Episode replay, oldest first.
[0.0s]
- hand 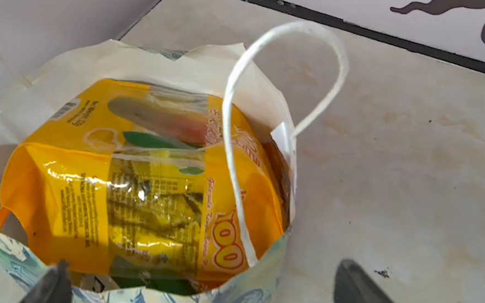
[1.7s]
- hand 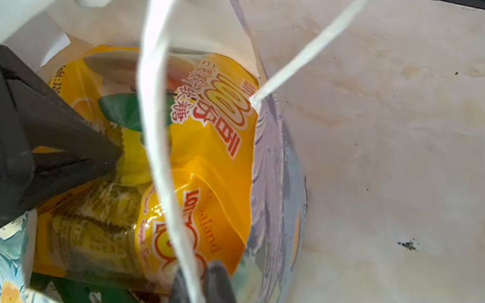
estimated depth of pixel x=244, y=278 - 17.6 centimetres
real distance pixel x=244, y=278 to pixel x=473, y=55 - 39.3 centimetres
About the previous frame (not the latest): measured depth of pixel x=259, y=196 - 21.3 centimetres
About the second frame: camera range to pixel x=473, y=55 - 43.3 centimetres
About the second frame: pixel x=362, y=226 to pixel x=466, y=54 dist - 22.6 centimetres
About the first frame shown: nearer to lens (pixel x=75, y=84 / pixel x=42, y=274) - pixel x=42, y=274
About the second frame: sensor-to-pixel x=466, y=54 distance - 43.5 centimetres
